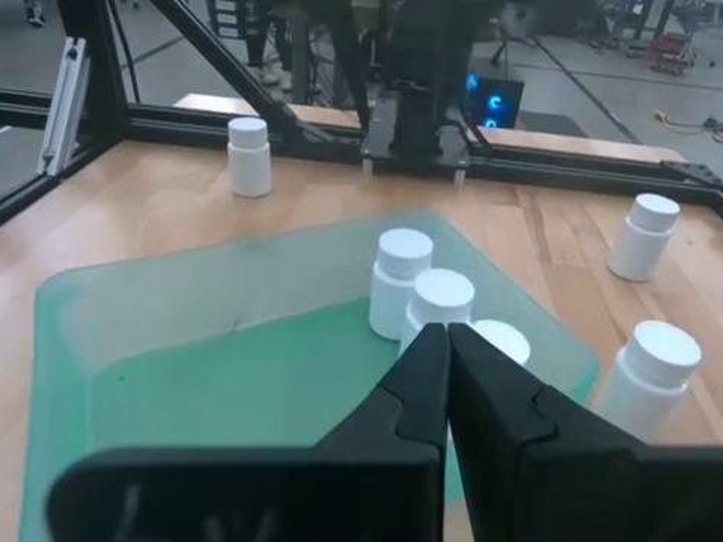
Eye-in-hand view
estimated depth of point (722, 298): 41.3 centimeters
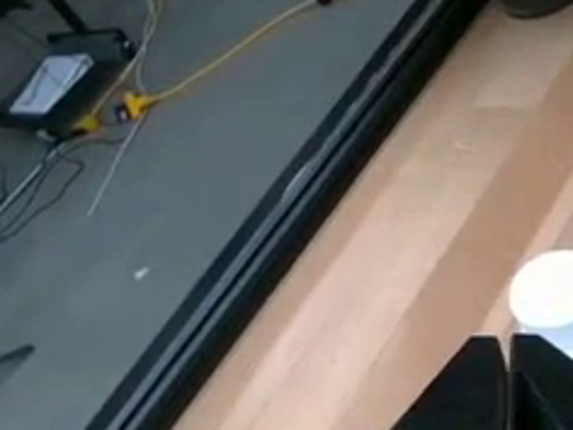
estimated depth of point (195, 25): 323.3 centimeters
